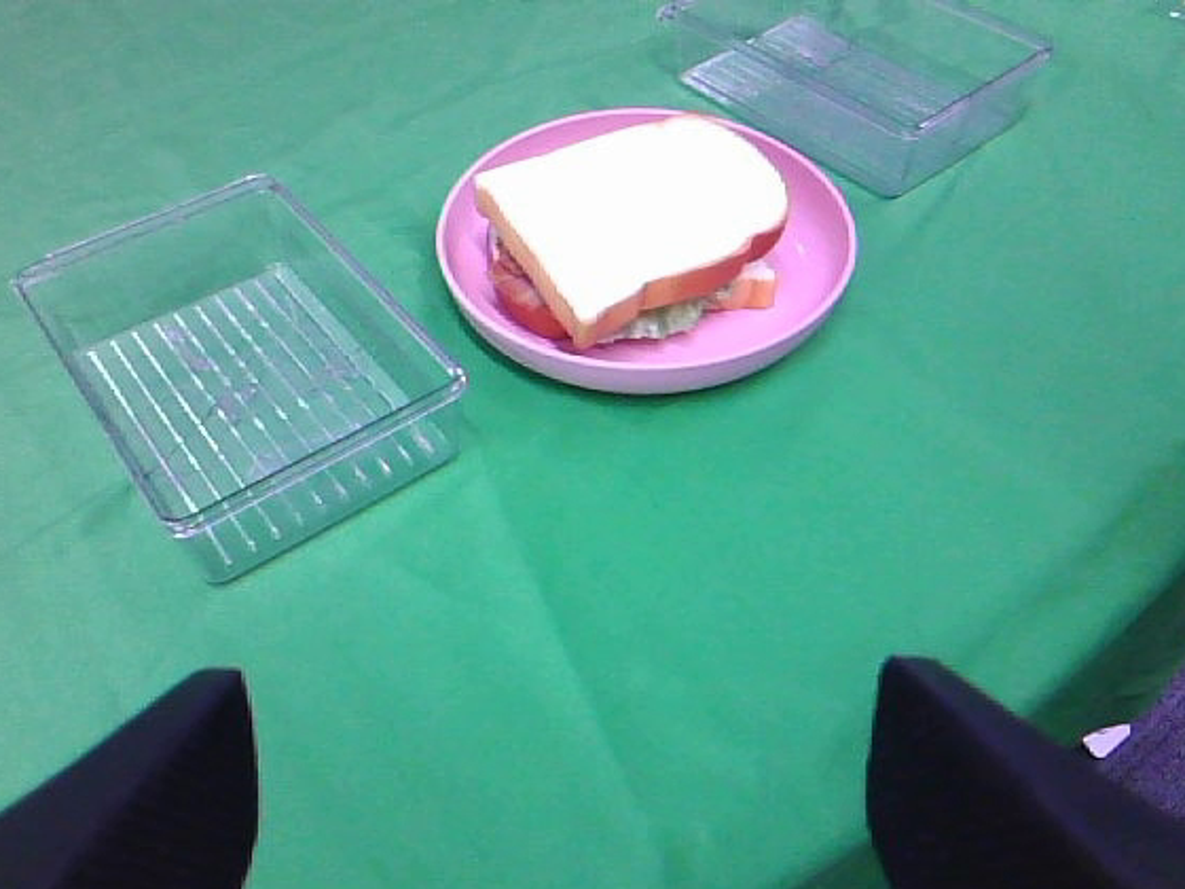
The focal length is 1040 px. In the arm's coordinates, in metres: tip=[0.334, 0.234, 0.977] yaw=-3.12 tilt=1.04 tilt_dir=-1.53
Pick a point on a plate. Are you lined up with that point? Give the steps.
Plate: at (735, 343)
Going straight down, the gripper lands: below the picture
Error right in the picture ≈ 0.086 m
Error up in the picture ≈ 0.309 m
Picture right, in the arm's axes = (cos(yaw), sin(yaw)) = (cos(-3.12), sin(-3.12)) = (-1.000, -0.022)
Picture up, in the arm's axes = (-sin(yaw), cos(yaw)) = (0.022, -1.000)
Move = error right × picture right + error up × picture up = 0.086 × (-1.000, -0.022) + 0.309 × (0.022, -1.000) = (-0.079, -0.311) m
Target = tip + move = (0.334, 0.234) + (-0.079, -0.311) = (0.255, -0.077) m
Distance to move = √((-0.079)² + (-0.311)²) = 0.321 m
Lined up (within 0.02 m)? 0.321 ≥ 0.02, so no
